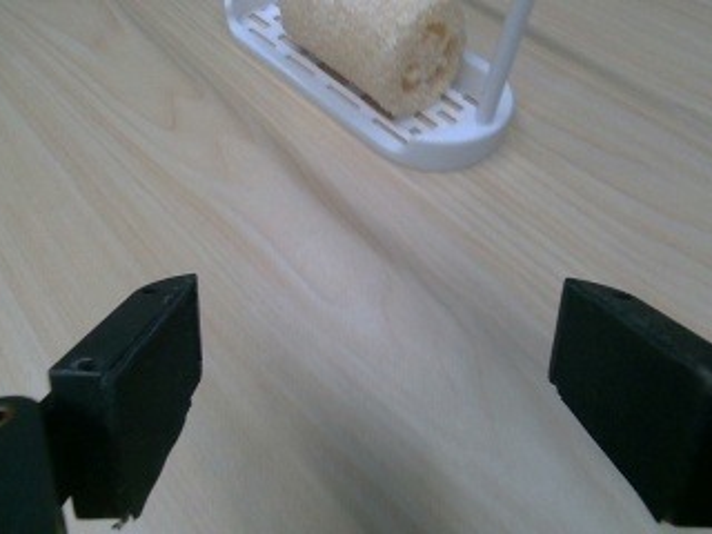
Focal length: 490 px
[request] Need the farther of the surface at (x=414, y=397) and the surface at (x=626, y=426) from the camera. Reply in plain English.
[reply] Measured from the camera, the farther of the surface at (x=414, y=397) and the surface at (x=626, y=426) is the surface at (x=414, y=397).
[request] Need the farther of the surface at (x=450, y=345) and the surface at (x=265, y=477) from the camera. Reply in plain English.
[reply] Measured from the camera, the farther of the surface at (x=450, y=345) and the surface at (x=265, y=477) is the surface at (x=450, y=345).
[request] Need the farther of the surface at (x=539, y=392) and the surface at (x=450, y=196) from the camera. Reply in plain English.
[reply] Measured from the camera, the farther of the surface at (x=539, y=392) and the surface at (x=450, y=196) is the surface at (x=450, y=196).
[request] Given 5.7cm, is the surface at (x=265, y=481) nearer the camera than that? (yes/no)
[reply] no
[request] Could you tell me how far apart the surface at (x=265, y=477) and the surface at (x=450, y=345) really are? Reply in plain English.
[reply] The distance separating the surface at (x=265, y=477) and the surface at (x=450, y=345) is roughly 7.2cm.
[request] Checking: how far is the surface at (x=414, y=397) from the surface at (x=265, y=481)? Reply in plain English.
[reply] The straight-line distance between the surface at (x=414, y=397) and the surface at (x=265, y=481) is 5.2cm.
